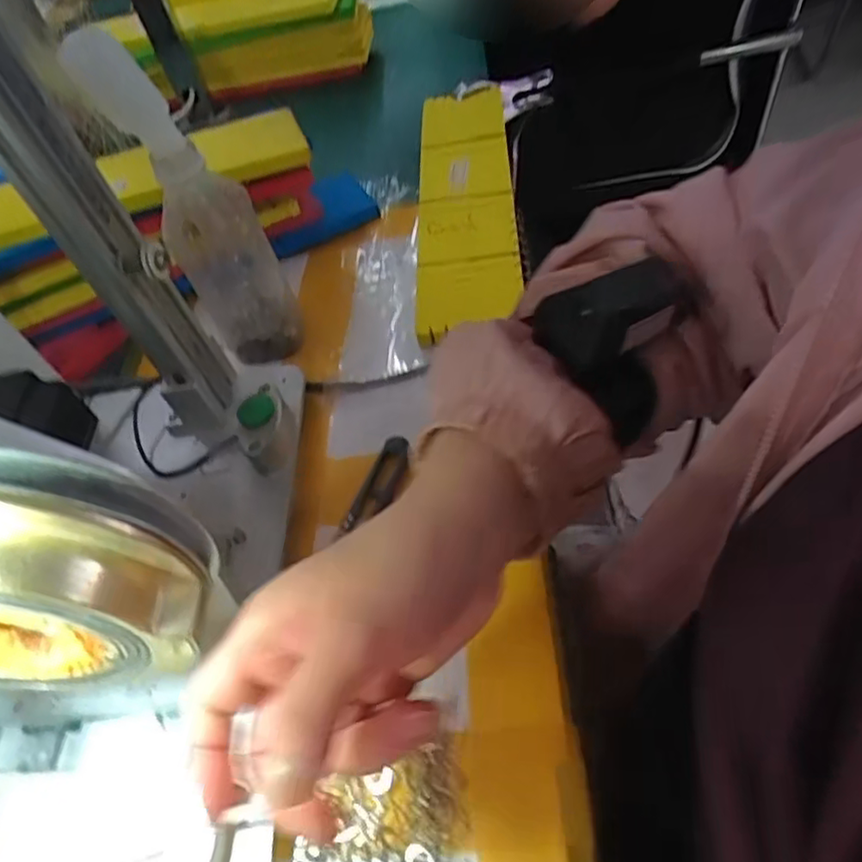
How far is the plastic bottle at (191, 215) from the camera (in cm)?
39.8
